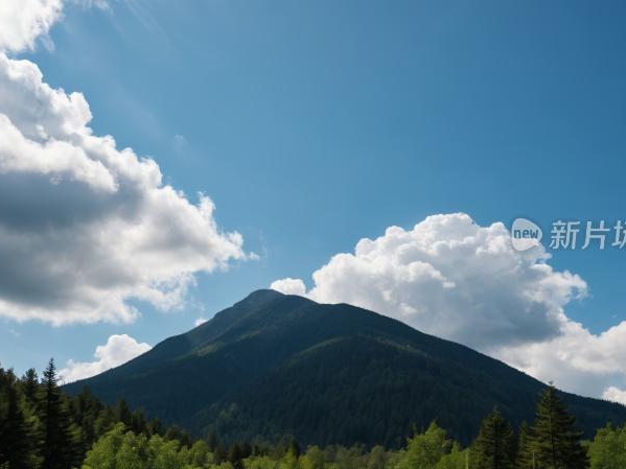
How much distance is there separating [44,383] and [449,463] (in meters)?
60.1

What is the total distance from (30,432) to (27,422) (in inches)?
55.2

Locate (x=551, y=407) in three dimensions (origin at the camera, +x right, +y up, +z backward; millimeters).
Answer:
(29929, -21714, -62637)

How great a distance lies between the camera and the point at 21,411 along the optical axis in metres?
64.3

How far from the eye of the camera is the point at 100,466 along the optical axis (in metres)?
71.9

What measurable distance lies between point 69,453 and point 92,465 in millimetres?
4067

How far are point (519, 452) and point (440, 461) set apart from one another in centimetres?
1171

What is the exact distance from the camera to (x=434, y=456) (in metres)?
71.9

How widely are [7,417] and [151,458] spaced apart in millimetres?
20392

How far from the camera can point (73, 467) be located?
7814cm

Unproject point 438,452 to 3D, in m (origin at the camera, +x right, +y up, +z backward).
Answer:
(18.14, -31.44, -72.41)

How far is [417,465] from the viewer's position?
71.3 m

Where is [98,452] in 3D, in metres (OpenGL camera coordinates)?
(-30.96, -31.60, -74.00)

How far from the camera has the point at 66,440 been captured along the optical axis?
2913 inches

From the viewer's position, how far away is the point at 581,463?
60.2 m

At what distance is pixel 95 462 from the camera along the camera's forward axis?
73.2 metres

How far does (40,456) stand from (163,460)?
642 inches

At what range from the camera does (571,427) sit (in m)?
61.6
